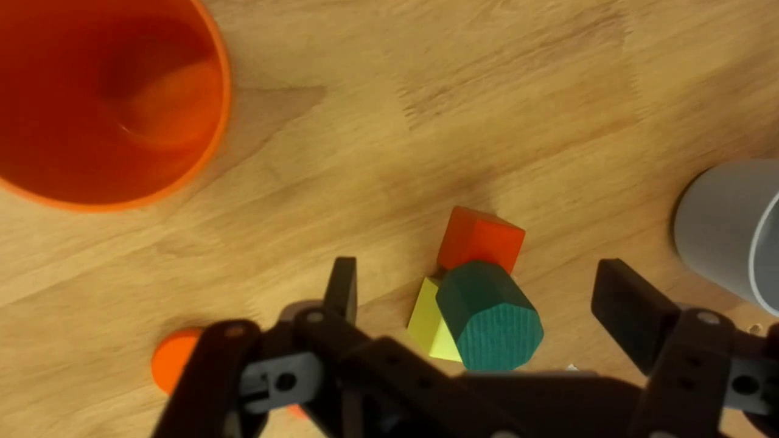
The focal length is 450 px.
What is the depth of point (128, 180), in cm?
15.7
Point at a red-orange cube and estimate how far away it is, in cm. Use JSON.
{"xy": [482, 239], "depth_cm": 21.8}
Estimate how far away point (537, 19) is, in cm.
23.3
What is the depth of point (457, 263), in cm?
22.6
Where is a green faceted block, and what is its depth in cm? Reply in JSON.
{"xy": [488, 311], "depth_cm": 18.4}
